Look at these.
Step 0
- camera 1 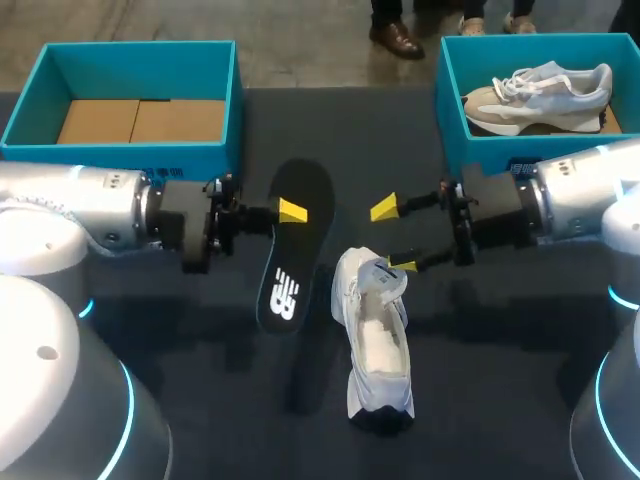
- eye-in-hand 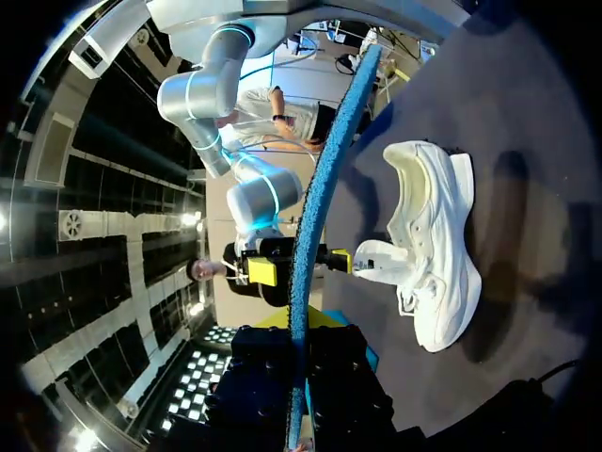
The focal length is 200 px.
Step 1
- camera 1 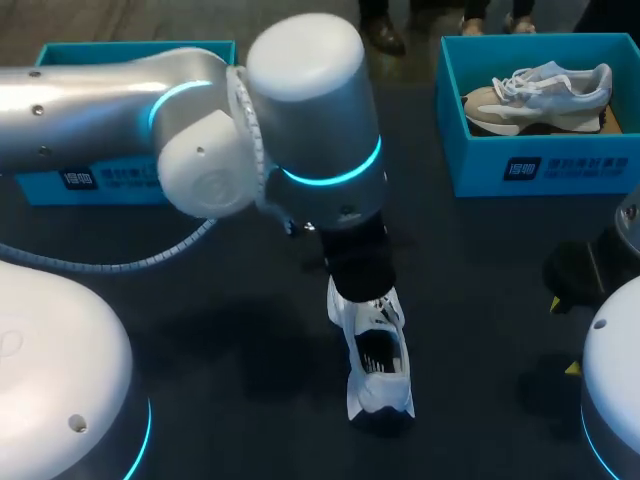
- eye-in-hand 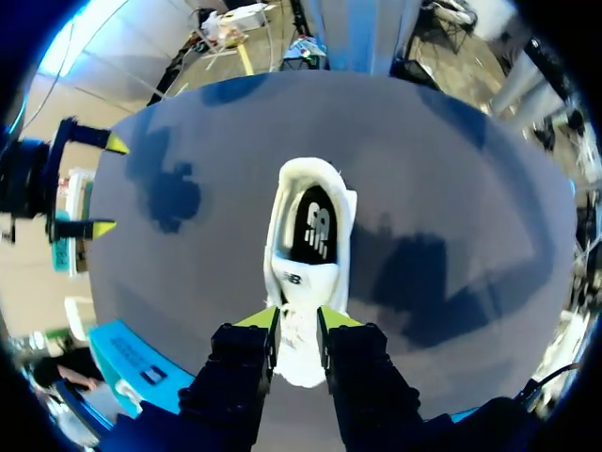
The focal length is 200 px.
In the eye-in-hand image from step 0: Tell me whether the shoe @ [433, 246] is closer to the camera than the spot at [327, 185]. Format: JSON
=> {"value": false}
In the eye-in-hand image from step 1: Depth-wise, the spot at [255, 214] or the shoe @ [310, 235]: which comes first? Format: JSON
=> {"value": "shoe @ [310, 235]"}
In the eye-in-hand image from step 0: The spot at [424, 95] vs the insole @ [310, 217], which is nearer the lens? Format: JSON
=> {"value": "insole @ [310, 217]"}
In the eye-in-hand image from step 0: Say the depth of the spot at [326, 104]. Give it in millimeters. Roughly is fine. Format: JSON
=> {"value_mm": 2151}
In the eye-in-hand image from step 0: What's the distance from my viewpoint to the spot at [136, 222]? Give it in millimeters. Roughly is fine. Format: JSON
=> {"value_mm": 3864}
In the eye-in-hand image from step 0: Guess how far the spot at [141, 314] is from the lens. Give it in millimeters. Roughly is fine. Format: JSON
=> {"value_mm": 3706}
